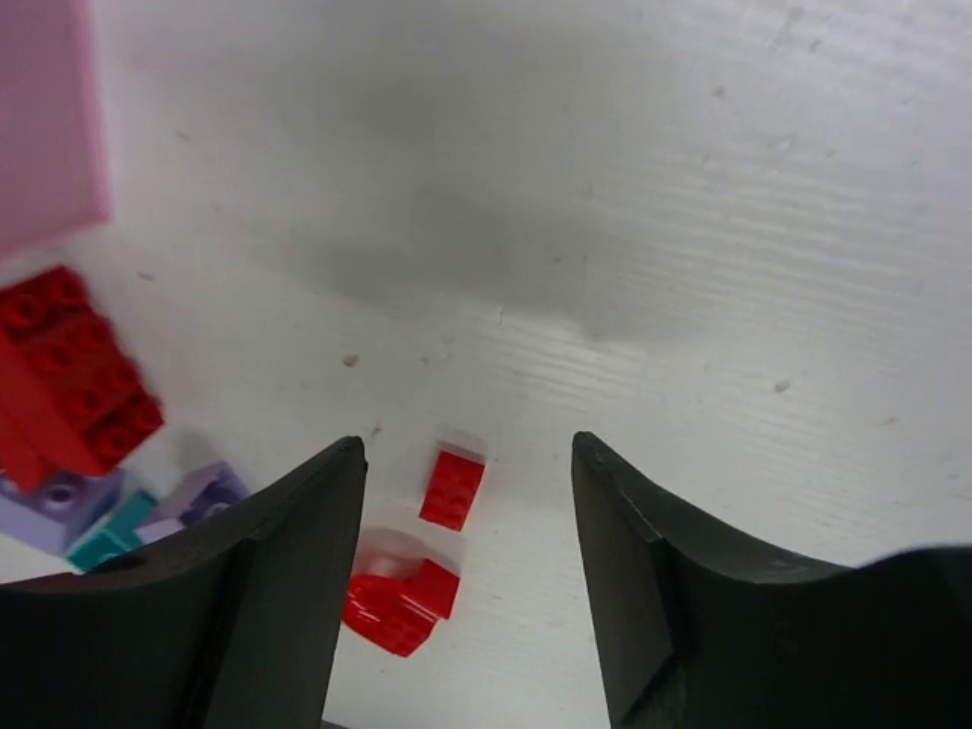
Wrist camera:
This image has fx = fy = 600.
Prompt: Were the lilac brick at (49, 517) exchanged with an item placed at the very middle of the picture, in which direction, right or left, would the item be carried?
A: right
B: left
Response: B

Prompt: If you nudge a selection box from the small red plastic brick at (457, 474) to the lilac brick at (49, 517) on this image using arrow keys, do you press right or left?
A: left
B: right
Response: A

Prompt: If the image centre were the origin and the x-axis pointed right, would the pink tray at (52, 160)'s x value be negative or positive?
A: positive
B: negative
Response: B

